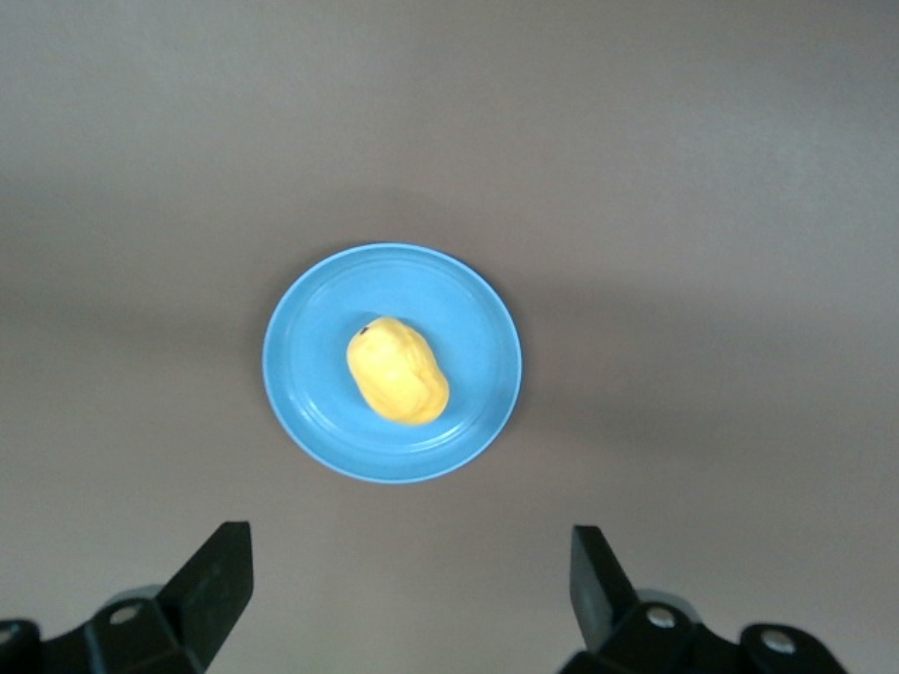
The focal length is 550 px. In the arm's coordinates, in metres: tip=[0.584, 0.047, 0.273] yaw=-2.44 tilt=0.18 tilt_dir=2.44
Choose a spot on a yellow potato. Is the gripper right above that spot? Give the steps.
Yellow potato: pixel (391, 361)
Spot straight below the gripper: (424, 315)
Error right in the image ≈ -0.023 m
Error up in the image ≈ -0.021 m
Image right, in the arm's axes = (cos(yaw), sin(yaw)) = (cos(-2.44), sin(-2.44)) = (-0.764, -0.645)
Image up, in the arm's axes = (-sin(yaw), cos(yaw)) = (0.645, -0.764)
Move = error right × image right + error up × image up = -0.023 × (-0.764, -0.645) + (-0.021) × (0.645, -0.764) = (0.004, 0.031) m
Target = tip + move = (0.584, 0.047) + (0.004, 0.031) = (0.588, 0.078) m
Length of the move = √(0.004² + 0.031²) = 0.031 m
Lined up (within 0.02 m)? 0.031 ≥ 0.02, so no
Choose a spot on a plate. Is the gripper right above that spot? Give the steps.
Plate: pixel (413, 284)
Spot straight below the gripper: (424, 315)
Error right in the image ≈ -0.007 m
Error up in the image ≈ 0.024 m
Image right, in the arm's axes = (cos(yaw), sin(yaw)) = (cos(-2.44), sin(-2.44)) = (-0.764, -0.645)
Image up, in the arm's axes = (-sin(yaw), cos(yaw)) = (0.645, -0.764)
Move = error right × image right + error up × image up = -0.007 × (-0.764, -0.645) + 0.024 × (0.645, -0.764) = (0.021, -0.014) m
Target = tip + move = (0.584, 0.047) + (0.021, -0.014) = (0.605, 0.033) m
Length of the move = √(0.021² + (-0.014)²) = 0.025 m
Lined up (within 0.02 m)? 0.025 ≥ 0.02, so no
